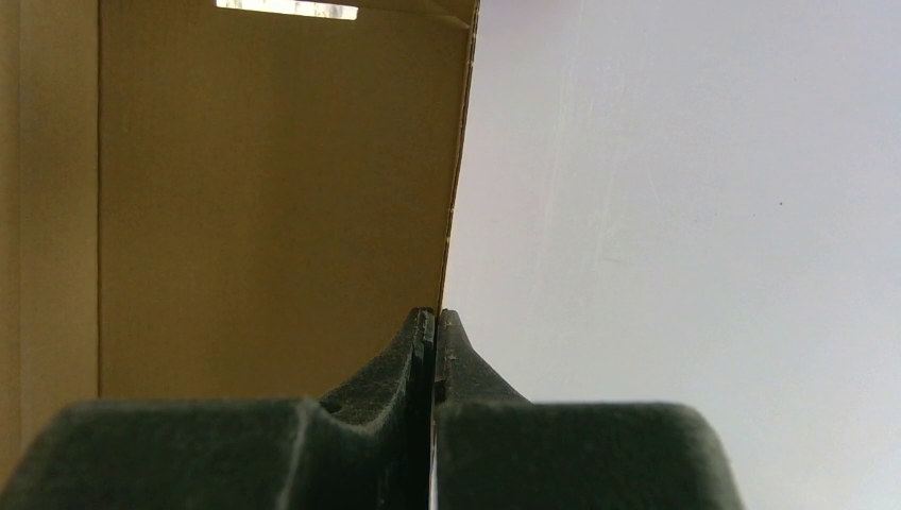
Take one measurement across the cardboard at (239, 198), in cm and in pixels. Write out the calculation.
Actual span: about 12.4 cm
Edges: (100, 198), (452, 198)
Apparent span = 452 - 100 = 352 px
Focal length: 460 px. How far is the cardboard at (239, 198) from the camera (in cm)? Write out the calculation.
Distance from the camera = focal length * actual span / apparent span = 460 * 12.4 / 352 = 16.2 cm
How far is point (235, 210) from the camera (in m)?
0.164
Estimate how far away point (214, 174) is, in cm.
16.3
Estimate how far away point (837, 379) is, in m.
0.552
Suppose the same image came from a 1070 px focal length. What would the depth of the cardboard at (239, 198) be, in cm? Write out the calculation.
Distance from the camera = focal length * actual span / apparent span = 1070 * 12.4 / 352 = 37.7 cm
